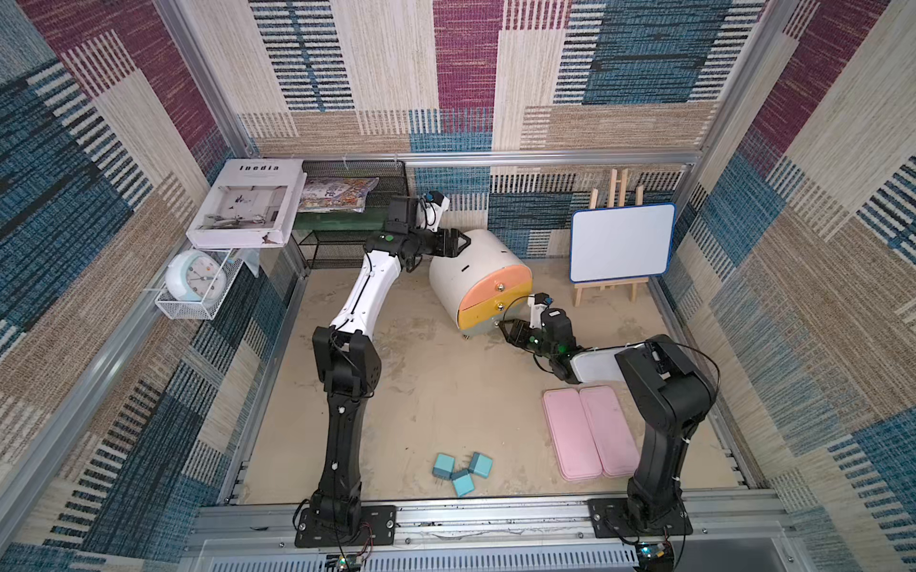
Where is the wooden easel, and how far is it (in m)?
(623, 174), 0.967 m
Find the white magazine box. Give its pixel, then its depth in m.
(257, 199), 0.773 m
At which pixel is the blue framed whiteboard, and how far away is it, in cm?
(631, 240), 102.4 cm
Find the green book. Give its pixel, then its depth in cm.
(325, 221), 95.2 cm
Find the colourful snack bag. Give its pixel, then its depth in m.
(319, 194), 0.857 m
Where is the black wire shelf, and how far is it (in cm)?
(323, 249), 120.5 cm
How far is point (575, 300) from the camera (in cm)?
110.4
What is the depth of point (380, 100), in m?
0.85
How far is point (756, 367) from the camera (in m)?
0.82
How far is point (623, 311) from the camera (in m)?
1.10
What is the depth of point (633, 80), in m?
0.83
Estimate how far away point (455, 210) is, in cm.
112.1
